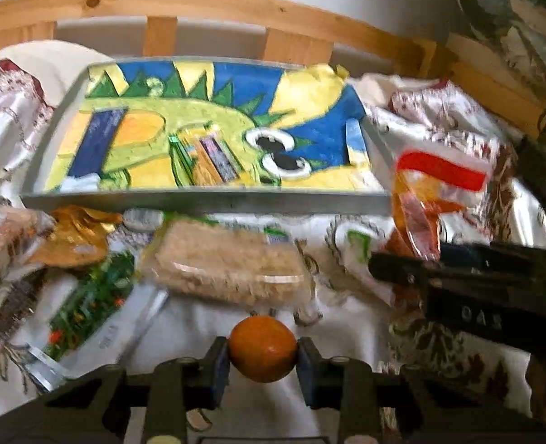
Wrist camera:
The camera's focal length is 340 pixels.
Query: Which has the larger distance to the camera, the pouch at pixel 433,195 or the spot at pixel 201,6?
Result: That's the spot at pixel 201,6.
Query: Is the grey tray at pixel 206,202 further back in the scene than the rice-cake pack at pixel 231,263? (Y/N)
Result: Y
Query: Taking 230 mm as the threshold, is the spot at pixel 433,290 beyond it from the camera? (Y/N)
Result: N
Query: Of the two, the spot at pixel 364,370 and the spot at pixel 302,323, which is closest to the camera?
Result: The spot at pixel 364,370, it seems.
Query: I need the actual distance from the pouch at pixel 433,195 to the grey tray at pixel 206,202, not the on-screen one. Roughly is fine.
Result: Roughly 169 mm in a straight line.
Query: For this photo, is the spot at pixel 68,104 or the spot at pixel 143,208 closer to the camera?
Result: The spot at pixel 143,208, by the look of it.
